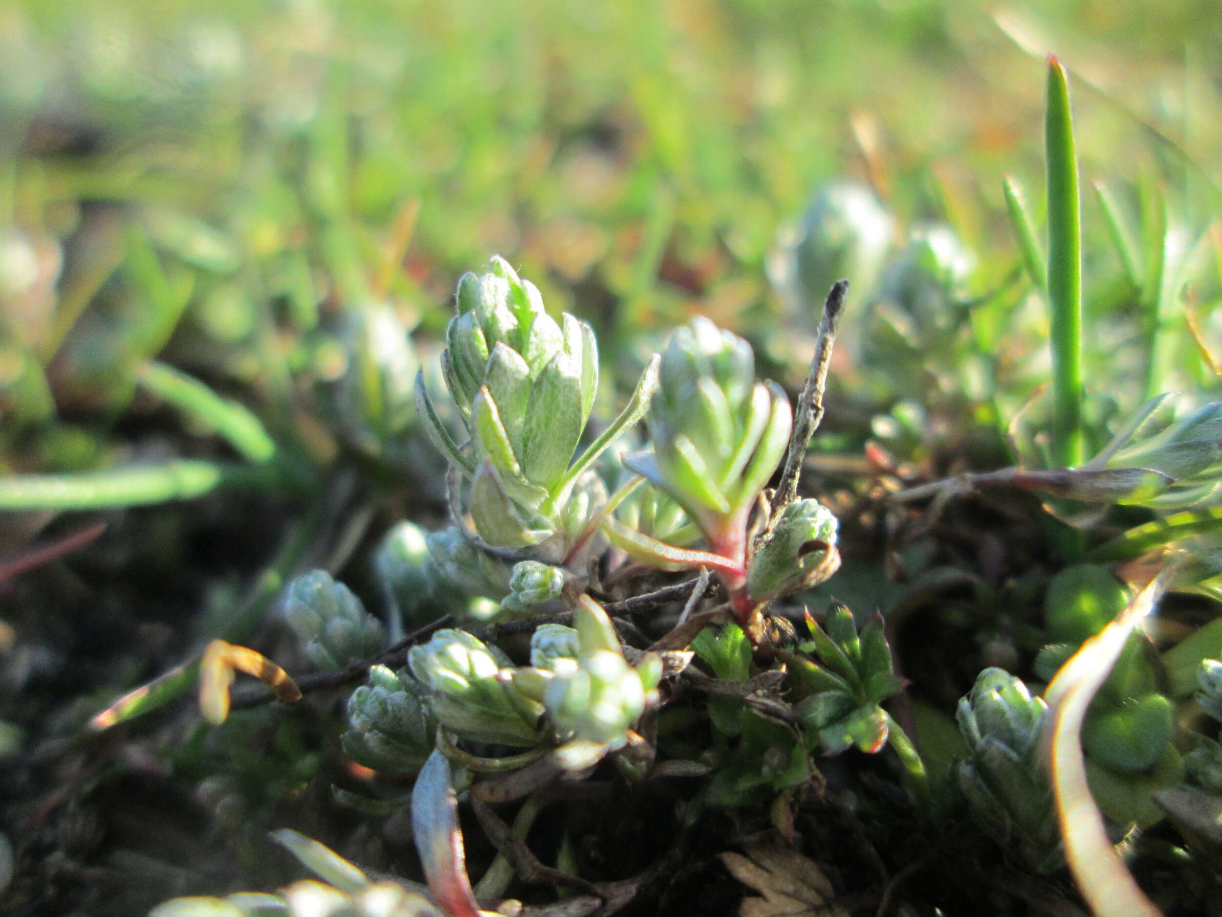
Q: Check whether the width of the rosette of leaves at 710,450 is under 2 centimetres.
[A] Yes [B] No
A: [A]
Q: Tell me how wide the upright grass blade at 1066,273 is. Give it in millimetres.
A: 2 millimetres
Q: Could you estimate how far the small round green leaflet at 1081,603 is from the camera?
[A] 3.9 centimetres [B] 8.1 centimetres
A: [B]
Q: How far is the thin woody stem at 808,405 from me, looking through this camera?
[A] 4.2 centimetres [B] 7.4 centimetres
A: [B]
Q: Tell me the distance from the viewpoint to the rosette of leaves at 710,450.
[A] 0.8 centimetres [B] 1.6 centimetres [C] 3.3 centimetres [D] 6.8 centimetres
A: [D]
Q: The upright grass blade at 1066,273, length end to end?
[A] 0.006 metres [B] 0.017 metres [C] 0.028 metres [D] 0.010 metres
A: [C]
